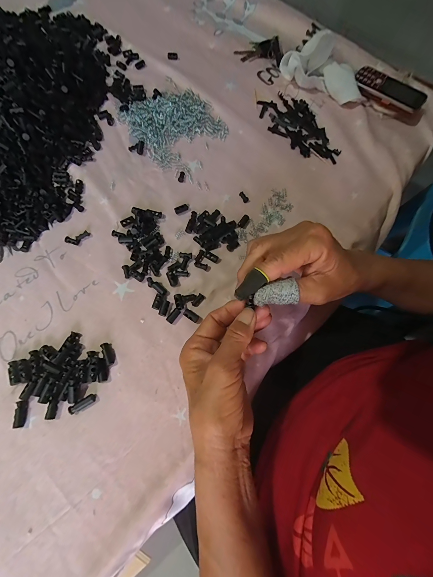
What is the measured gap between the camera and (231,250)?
1.060 ft

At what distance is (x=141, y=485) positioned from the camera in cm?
22.8

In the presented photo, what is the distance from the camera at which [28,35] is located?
0.455m

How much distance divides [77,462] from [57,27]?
0.729 meters

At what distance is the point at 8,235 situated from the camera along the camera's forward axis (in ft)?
1.029

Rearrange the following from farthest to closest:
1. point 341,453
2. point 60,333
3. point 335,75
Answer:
1. point 335,75
2. point 60,333
3. point 341,453

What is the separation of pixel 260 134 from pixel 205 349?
36.6 centimetres

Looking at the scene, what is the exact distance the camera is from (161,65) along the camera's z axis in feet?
1.478

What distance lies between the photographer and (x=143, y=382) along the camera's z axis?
0.854 ft

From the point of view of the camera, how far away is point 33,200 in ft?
1.062

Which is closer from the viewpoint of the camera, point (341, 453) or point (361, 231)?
point (341, 453)

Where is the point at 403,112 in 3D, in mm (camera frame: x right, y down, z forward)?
(313, -296, 409)

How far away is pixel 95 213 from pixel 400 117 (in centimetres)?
52.3

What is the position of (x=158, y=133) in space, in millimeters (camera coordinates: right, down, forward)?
(-92, -244, 384)

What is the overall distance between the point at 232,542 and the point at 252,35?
0.775m

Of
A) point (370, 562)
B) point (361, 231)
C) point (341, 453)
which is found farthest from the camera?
point (361, 231)

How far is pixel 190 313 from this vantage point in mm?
285

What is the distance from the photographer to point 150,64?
17.87 inches

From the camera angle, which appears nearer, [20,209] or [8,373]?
[8,373]

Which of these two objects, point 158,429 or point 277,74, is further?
point 277,74

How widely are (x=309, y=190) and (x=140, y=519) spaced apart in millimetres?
433

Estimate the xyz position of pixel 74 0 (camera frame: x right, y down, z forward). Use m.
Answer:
(-0.297, -0.601, 0.509)

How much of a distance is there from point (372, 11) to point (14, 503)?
1.281m
